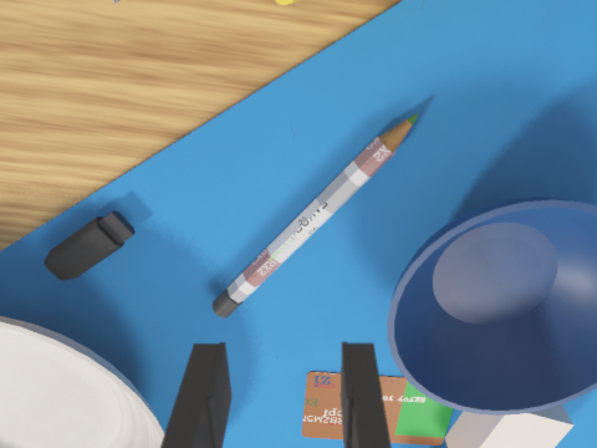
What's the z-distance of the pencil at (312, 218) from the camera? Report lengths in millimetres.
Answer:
206
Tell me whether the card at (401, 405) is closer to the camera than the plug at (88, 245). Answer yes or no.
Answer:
no
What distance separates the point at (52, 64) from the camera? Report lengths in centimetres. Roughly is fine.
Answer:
19
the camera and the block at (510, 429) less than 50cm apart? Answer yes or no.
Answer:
yes
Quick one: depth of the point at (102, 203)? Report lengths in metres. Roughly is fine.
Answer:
0.22
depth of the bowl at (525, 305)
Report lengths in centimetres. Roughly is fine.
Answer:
23
